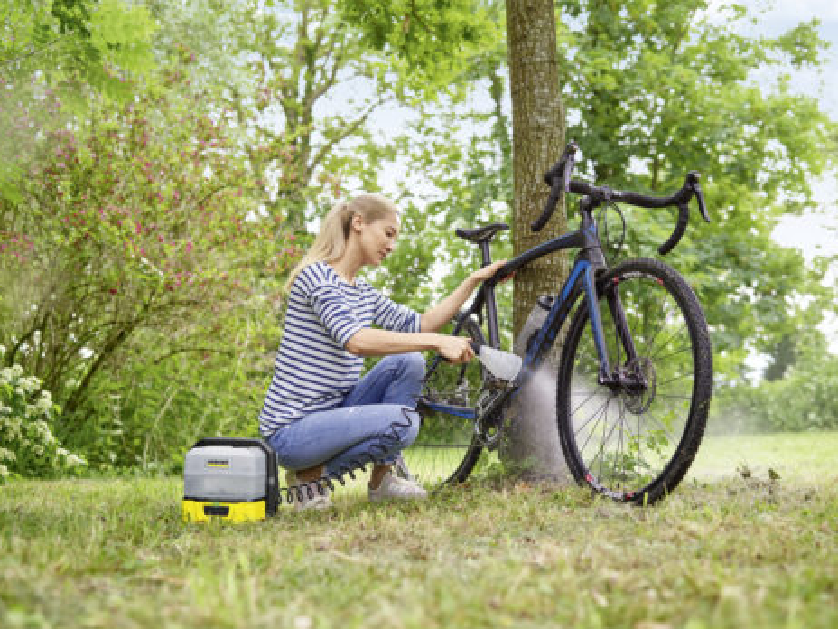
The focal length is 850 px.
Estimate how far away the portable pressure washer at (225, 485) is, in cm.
253.3
